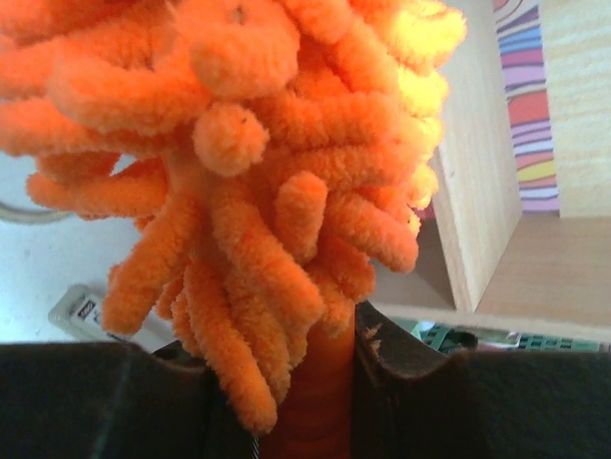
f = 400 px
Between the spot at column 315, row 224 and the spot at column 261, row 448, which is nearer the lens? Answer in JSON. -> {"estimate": "spot at column 315, row 224"}
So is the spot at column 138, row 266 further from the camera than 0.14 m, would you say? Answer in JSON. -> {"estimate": false}
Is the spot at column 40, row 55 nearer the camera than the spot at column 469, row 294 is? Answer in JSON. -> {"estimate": true}
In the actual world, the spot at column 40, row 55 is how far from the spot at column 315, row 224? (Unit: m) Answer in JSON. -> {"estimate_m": 0.052}
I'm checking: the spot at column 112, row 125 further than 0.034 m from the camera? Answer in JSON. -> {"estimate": true}
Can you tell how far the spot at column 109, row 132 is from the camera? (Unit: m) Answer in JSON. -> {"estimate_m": 0.063}
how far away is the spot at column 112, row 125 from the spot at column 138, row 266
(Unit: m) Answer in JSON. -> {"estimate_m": 0.023}
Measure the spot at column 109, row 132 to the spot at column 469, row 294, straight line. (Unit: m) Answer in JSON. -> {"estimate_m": 0.225}
